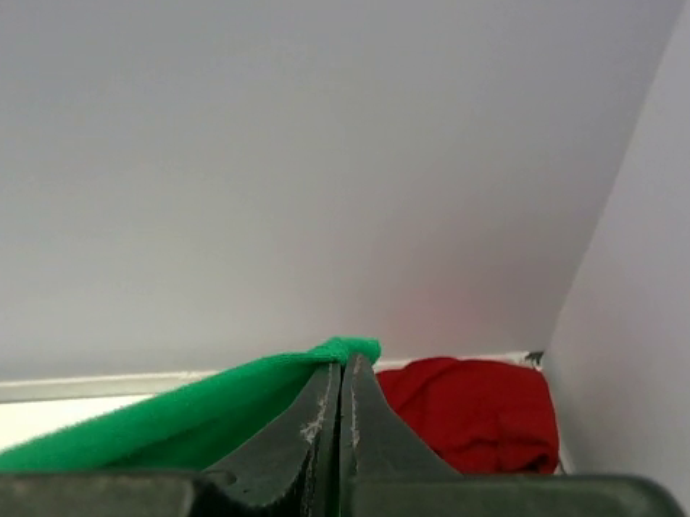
What's the distance between the crumpled dark red cloth t-shirt @ (473,410) and the spot at (383,246)?
231 mm
Distance of the crumpled dark red cloth t-shirt @ (473,410) from the lens?
667 mm
Find the depth of the spot at (647,238).
620 mm
Let me know the depth of the spot at (408,57).
569 mm
Does the spot at (395,91) lie beyond 1300 mm of the camera? Write 1 for yes and 0 for no.
0
In this image, which is closer: the spot at (383,246) or the spot at (326,412)?
the spot at (326,412)
I want to know how far the spot at (647,238) is from the spot at (38,142).
652 mm
